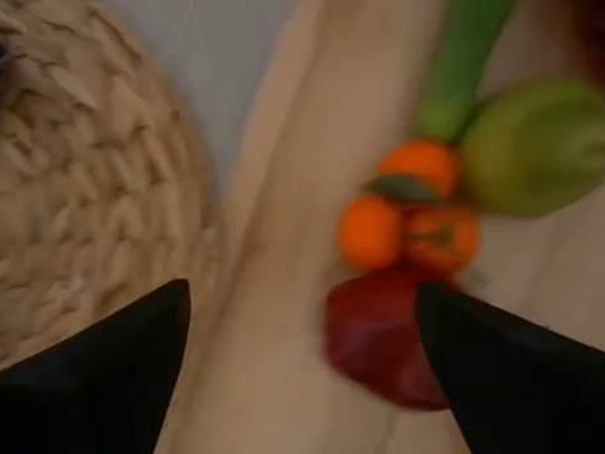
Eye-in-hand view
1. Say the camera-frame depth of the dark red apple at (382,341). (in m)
About 0.208m
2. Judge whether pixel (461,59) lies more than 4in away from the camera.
Yes
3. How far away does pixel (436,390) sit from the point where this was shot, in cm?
About 20.3cm
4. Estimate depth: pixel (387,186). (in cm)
About 23.3cm
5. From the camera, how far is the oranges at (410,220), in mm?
About 239mm
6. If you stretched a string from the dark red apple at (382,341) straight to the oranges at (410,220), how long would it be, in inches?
About 2.8in
